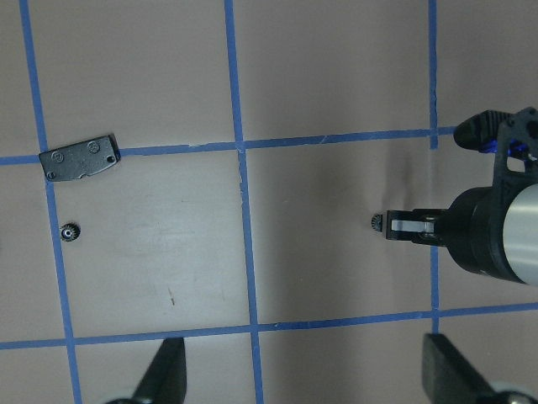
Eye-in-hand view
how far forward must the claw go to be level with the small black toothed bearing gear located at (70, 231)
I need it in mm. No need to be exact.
320 mm
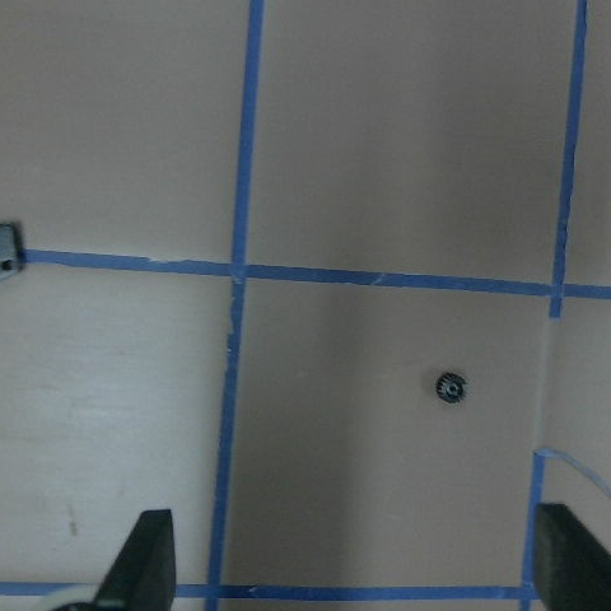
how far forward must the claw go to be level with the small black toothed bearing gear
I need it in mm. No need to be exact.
281 mm
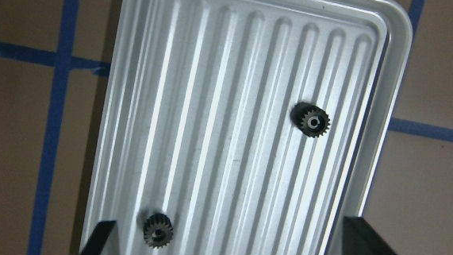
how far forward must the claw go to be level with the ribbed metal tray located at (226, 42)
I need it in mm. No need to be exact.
105 mm
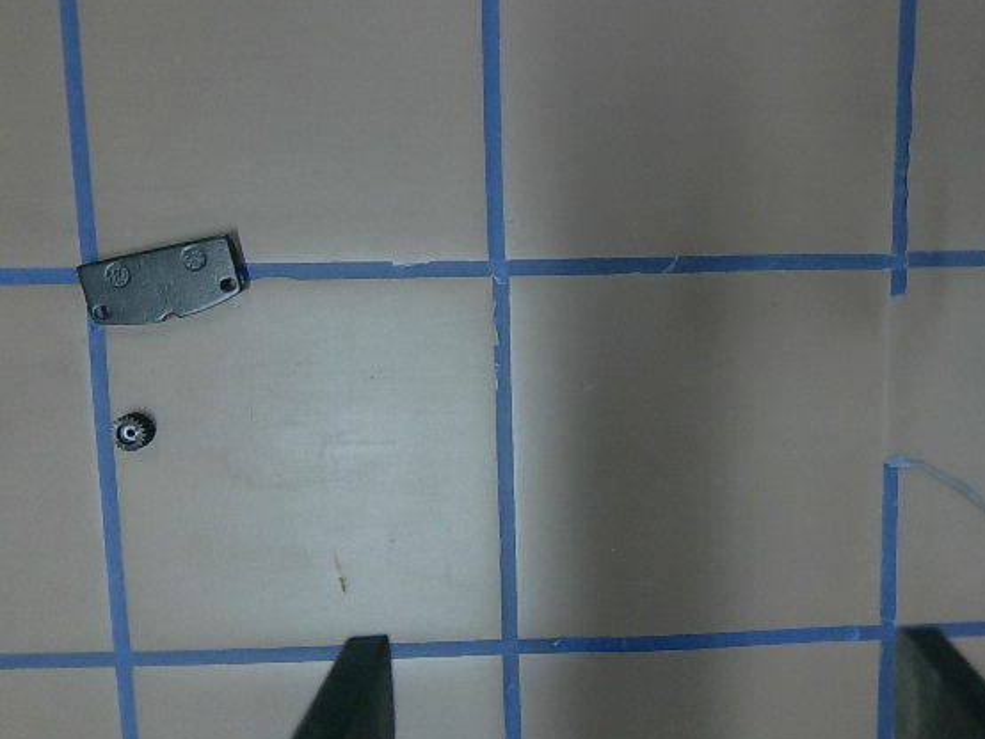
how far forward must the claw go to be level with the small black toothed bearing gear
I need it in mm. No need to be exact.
323 mm
